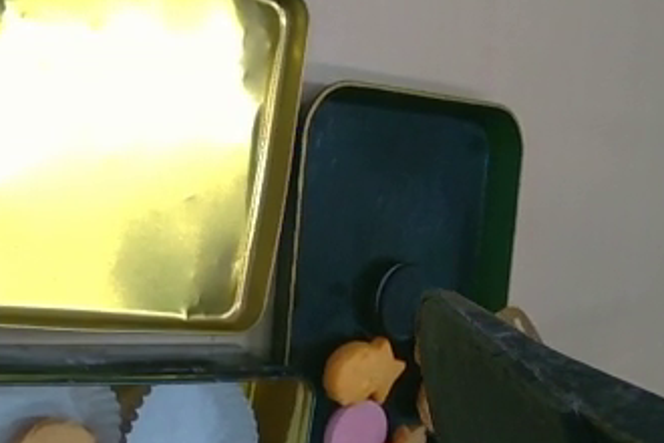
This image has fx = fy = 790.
Taking the black tray @ (403,176) as reference, the paper cup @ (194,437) appears on the left side in the photo.
The black tray @ (403,176) is the target; the vertical direction the paper cup needs to travel in the image is up.
Carrying the pink cookie @ (359,427) to the paper cup means a horizontal move to the left in the frame.
